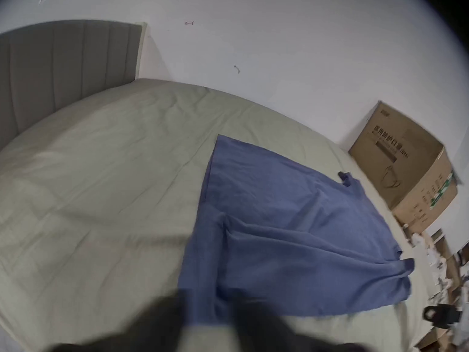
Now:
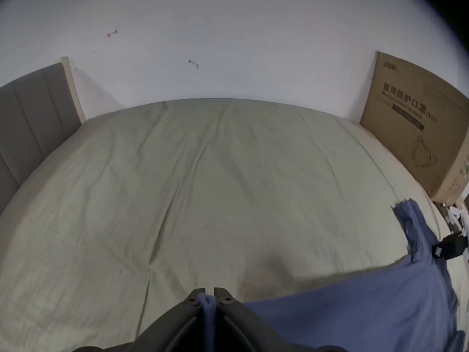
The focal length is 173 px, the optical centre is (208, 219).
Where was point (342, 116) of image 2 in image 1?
[335, 142]
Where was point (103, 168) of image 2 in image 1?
[170, 105]
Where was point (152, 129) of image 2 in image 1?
[201, 99]
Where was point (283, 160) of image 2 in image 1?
[276, 137]
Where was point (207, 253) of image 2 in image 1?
[232, 145]
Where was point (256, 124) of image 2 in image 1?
[266, 119]
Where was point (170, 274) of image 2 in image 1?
[214, 144]
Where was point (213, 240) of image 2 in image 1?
[235, 143]
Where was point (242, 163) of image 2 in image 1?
[253, 129]
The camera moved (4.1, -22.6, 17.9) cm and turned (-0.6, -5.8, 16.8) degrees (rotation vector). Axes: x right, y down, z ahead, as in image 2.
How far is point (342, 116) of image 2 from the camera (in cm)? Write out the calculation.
In image 1: (335, 142)
Lens distortion: too large to triangulate
Estimated depth ≈ 63.1 cm
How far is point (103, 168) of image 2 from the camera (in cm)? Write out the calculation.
In image 1: (170, 105)
Lens distortion: too large to triangulate
Estimated depth ≈ 30.4 cm
